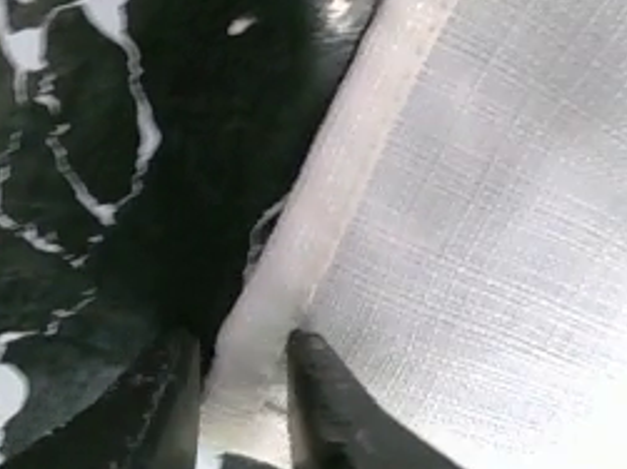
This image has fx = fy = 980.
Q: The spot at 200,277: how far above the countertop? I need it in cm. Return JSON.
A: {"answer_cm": 0.0}
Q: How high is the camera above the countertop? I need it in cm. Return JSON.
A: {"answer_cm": 13.3}
